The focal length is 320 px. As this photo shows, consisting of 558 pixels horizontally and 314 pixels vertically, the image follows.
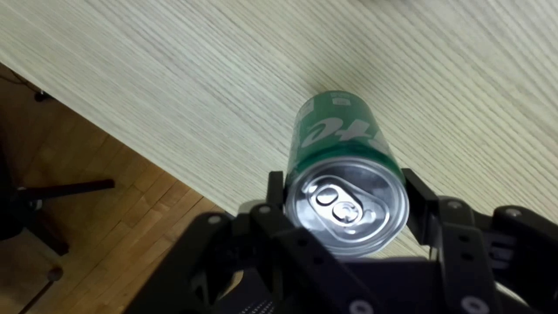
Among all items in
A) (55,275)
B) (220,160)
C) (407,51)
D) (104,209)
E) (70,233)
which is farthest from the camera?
(55,275)

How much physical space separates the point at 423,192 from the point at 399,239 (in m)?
0.21

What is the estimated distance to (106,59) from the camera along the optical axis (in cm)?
27.2

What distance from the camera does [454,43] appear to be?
23.6 centimetres

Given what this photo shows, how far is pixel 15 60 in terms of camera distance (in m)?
0.28

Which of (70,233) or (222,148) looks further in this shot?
(70,233)

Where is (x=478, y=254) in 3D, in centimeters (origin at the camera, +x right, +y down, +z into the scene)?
(5.3, 2.7, 8.6)

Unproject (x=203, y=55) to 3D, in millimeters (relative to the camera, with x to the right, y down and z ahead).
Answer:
(-64, -80, 261)

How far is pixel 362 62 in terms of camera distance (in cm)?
25.0

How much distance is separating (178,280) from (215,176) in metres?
0.23

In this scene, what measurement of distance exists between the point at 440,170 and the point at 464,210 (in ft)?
0.61

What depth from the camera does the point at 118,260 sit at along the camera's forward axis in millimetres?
1527

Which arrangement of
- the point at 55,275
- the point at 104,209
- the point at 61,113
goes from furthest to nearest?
the point at 55,275 > the point at 104,209 > the point at 61,113

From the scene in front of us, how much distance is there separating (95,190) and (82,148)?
17.4cm

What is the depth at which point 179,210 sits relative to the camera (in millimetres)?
1327

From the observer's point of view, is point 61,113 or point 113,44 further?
point 61,113

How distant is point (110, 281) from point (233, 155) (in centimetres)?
167.8

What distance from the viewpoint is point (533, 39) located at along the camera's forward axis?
9.02 inches

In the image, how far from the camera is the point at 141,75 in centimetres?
27.5

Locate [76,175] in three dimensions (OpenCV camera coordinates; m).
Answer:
(-0.835, 0.092, 1.297)

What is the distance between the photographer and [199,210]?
131.7 cm

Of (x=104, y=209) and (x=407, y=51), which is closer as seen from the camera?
(x=407, y=51)

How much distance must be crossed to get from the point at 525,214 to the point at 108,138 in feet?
4.28
